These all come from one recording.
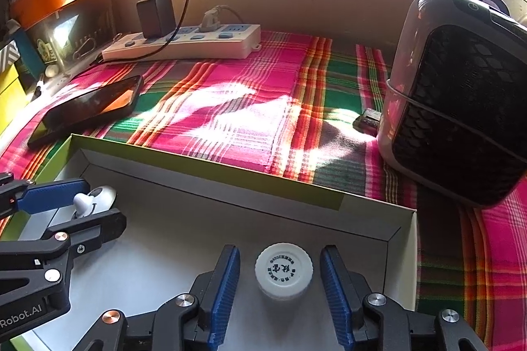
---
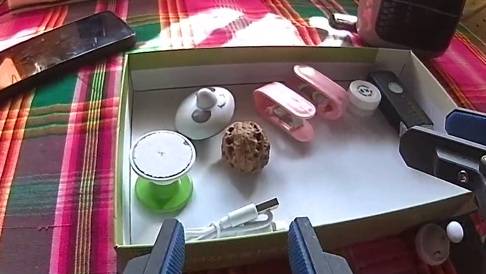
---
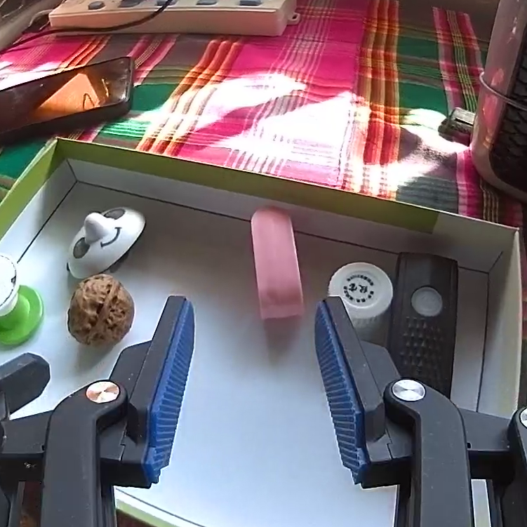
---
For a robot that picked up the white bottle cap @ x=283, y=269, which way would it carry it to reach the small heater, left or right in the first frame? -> right
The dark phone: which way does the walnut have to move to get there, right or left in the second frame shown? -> left
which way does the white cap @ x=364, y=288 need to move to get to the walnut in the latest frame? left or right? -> left
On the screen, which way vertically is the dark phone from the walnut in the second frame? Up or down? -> up
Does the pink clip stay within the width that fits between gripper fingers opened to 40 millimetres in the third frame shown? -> yes
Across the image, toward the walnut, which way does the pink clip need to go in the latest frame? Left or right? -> left
